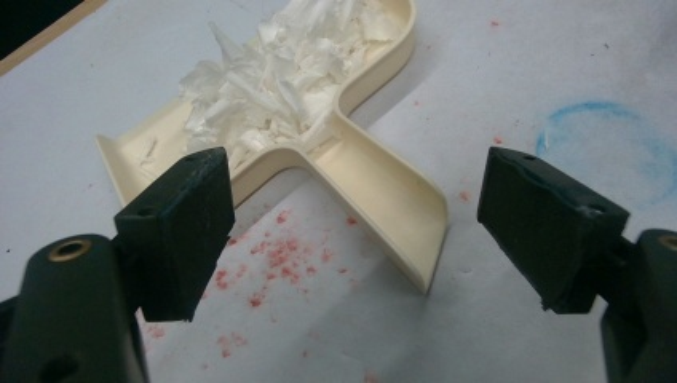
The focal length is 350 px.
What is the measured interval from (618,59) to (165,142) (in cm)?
23.1

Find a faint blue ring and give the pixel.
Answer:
[607, 136]

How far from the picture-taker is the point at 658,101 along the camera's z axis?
0.439 ft

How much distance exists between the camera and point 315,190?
6.22 inches

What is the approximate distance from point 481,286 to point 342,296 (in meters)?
0.050

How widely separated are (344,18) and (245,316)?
0.487 feet

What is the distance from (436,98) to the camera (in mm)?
164

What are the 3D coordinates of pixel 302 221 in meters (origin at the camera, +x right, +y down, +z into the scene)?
(-0.016, 0.013, 0.152)

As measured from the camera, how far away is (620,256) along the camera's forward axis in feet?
0.229

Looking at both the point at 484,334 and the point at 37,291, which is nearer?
the point at 37,291

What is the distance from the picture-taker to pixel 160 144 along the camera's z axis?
20.4cm

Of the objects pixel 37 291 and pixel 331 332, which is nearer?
pixel 37 291

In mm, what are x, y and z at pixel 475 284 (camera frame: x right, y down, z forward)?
(48, 33, 122)

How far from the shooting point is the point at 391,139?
160 mm

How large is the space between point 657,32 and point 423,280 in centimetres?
14.7

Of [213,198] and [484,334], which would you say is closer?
[213,198]

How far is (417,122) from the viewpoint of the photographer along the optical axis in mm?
161

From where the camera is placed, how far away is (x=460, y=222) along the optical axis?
0.133 meters
